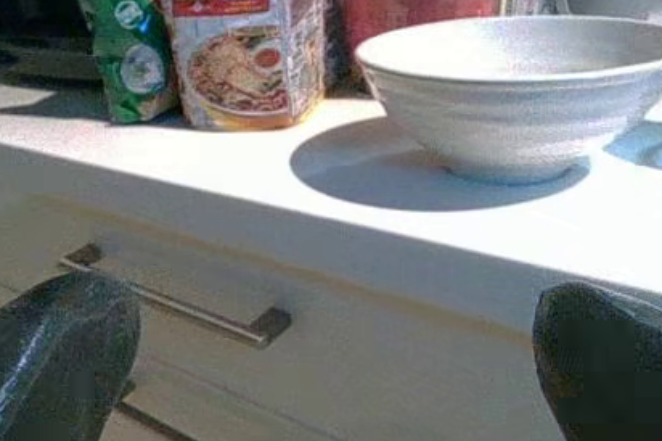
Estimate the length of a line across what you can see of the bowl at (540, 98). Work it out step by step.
True size ≈ 13.2 cm
Edge pixels: (376, 98), (661, 98)
Size in the image = 661 − 376 = 285 px
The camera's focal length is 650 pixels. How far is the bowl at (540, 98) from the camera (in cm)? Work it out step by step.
Distance from the camera = focal length × true size ÷ size in the image = 650 × 13.2 ÷ 285 = 30.1 cm
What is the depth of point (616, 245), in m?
0.277
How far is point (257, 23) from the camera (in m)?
0.425
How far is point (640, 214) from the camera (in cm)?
30.0
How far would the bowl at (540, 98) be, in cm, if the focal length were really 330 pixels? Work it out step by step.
Distance from the camera = focal length × true size ÷ size in the image = 330 × 13.2 ÷ 285 = 15.3 cm
